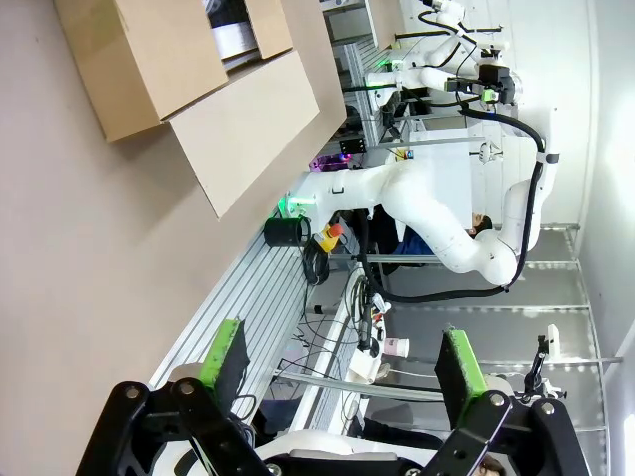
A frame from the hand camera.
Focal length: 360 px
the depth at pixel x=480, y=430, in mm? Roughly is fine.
approximately 78 millimeters
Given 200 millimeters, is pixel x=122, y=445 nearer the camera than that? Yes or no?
yes
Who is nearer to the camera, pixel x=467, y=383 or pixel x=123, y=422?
pixel x=123, y=422
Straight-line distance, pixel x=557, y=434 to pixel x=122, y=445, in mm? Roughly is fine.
approximately 114 millimeters
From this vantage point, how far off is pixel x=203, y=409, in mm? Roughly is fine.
approximately 85 millimeters
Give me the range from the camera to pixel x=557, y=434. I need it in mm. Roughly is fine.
approximately 72 millimeters
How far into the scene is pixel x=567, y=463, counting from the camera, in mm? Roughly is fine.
approximately 62 millimeters
